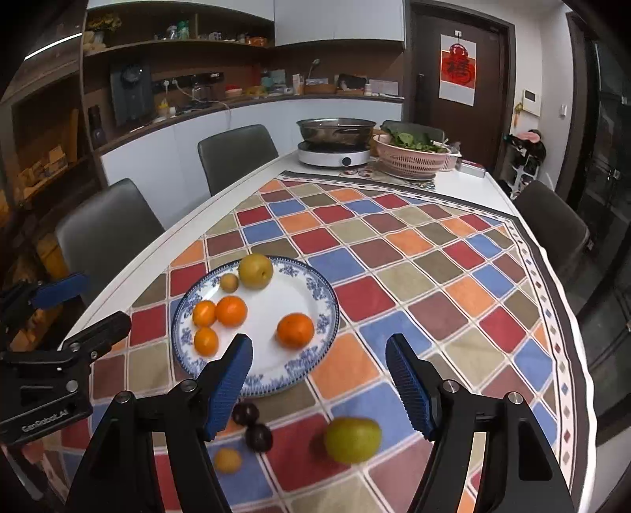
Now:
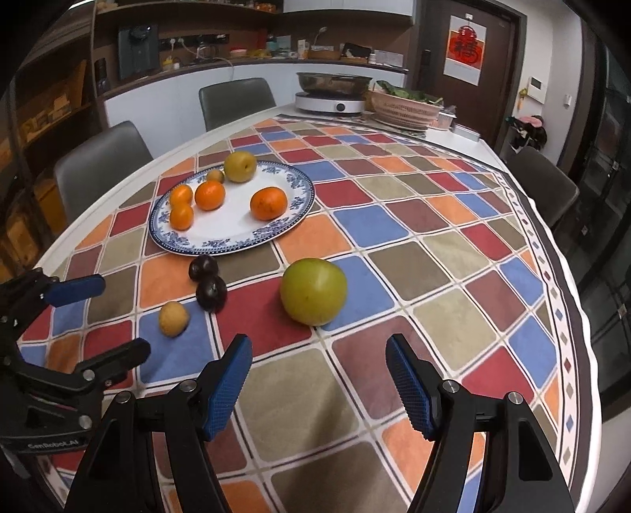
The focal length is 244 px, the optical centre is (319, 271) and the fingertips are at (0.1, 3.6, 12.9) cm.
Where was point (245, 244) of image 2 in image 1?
[280, 385]
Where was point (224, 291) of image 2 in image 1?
[270, 435]
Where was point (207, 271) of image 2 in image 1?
[250, 419]
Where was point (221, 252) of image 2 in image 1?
[258, 394]
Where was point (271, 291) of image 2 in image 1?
[312, 429]
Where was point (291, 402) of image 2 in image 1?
out of view
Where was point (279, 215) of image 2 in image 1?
[308, 343]
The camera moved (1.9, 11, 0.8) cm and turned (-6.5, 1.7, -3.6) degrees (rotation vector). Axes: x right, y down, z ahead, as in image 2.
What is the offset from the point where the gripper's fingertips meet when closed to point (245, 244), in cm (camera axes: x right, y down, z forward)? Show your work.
Match in image 1: (280, 385)
Lens distortion: too large to triangulate
Depth ≈ 22.4 cm
Right of the camera ≈ -7.1 cm
Down from the camera ≈ -2.6 cm
Offset = (right, down, depth) - fingertips = (-7.1, -2.6, 22.4) - (0.1, 3.6, 12.9) = (-7.2, -6.2, 9.5) cm
Between the fingers? no
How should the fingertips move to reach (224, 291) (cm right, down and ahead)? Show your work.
Match in image 1: (270, 435)
Lens distortion: too large to triangulate
Depth ≈ 18.5 cm
Right of the camera ≈ -7.6 cm
Down from the camera ≈ 1.6 cm
Offset = (right, down, depth) - fingertips = (-7.6, 1.6, 18.5) - (0.1, 3.6, 12.9) = (-7.7, -2.0, 5.6) cm
Between the fingers? no
